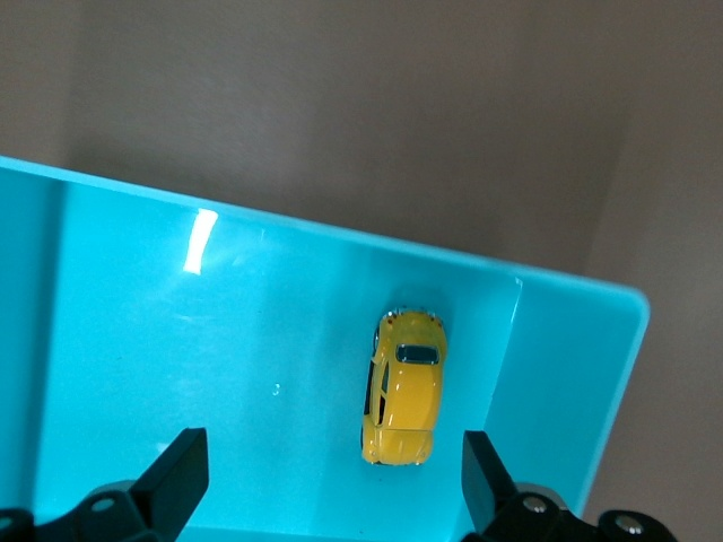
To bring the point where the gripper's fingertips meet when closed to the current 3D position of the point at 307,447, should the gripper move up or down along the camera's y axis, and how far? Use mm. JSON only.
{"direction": "down", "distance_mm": 55}

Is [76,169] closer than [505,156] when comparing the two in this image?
Yes

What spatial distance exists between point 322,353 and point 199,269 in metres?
0.093

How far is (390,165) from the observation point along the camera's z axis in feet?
0.885

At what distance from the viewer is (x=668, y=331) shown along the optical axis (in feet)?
1.050

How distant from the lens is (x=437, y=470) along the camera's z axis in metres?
0.315

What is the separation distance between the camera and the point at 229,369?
279 millimetres

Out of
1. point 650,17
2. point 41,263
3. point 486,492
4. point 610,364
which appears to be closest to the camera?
point 486,492

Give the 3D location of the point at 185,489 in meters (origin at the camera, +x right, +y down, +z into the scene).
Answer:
(-0.055, 0.065, 0.132)

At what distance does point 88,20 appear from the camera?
0.234 m

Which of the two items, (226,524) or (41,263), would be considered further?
(226,524)

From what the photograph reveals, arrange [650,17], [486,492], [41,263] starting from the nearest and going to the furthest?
1. [486,492]
2. [41,263]
3. [650,17]

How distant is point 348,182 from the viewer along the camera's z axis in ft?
0.879

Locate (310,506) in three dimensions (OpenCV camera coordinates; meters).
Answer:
(-0.038, 0.161, 0.304)

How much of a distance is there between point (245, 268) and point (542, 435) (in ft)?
0.672

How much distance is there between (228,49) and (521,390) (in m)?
0.273

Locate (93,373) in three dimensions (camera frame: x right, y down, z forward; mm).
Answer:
(-167, 60, 266)

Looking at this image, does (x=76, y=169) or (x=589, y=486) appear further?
(x=76, y=169)

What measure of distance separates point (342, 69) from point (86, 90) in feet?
0.469

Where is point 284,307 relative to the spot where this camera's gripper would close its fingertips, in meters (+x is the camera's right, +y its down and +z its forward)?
(-0.041, -0.042, 0.112)

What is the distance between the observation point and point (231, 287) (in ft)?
0.882

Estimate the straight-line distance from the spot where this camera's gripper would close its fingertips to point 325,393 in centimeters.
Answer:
12.9

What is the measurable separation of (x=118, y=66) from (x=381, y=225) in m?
0.173

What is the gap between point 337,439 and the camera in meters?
0.299

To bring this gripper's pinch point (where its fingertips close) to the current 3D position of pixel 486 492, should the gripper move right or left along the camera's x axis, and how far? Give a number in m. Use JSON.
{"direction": "right", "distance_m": 0.044}

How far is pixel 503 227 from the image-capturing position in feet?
0.942

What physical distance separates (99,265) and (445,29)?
0.813 feet
